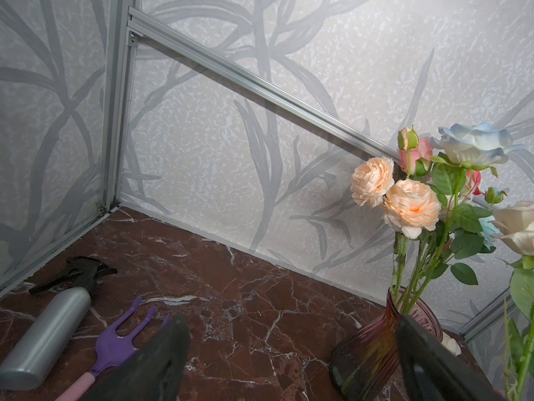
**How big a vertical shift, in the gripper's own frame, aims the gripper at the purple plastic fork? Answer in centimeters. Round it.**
down by 25 cm

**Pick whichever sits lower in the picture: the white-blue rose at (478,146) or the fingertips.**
the fingertips

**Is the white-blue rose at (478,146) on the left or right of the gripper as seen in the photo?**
right

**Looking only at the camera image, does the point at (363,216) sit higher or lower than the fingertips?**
higher

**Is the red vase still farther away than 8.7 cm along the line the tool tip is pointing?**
yes

